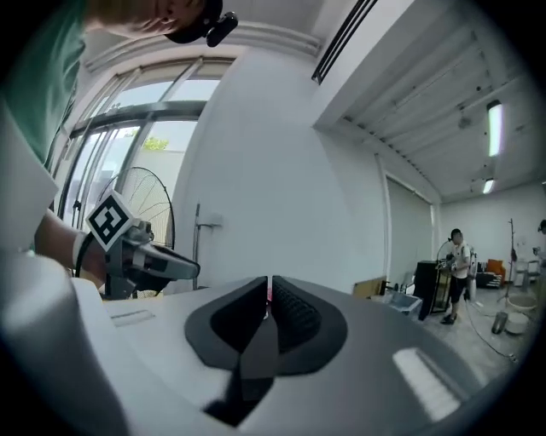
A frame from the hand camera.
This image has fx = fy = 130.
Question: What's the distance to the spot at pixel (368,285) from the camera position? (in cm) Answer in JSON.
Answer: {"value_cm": 109.6}

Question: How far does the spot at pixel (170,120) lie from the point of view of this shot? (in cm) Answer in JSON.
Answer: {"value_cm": 120.0}

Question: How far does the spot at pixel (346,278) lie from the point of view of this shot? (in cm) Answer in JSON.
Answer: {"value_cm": 108.1}

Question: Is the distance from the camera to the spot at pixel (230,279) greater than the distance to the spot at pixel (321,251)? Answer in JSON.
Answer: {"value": false}

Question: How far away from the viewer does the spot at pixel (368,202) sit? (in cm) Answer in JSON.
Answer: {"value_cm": 131.4}

